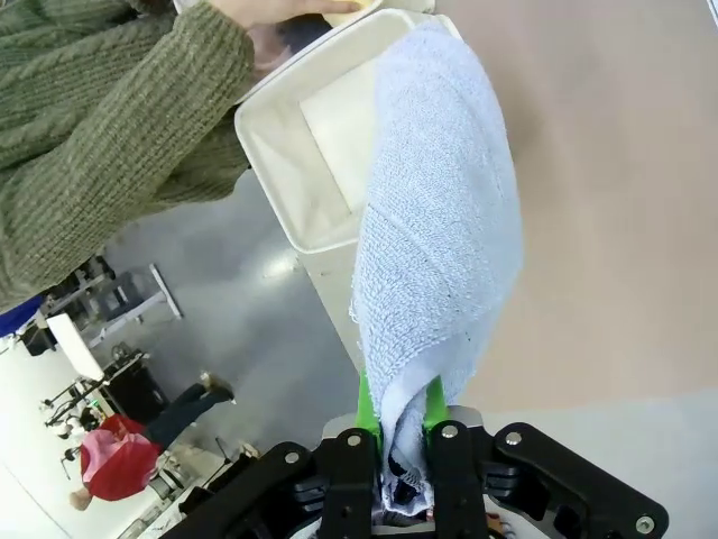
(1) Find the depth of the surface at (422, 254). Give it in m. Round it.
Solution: 0.13 m
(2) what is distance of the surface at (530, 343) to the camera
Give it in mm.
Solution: 600 mm
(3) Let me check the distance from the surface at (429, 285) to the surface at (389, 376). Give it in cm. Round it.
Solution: 3 cm
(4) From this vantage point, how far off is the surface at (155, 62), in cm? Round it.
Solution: 34 cm
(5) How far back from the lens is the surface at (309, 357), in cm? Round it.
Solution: 248 cm
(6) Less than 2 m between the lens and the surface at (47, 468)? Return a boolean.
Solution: false
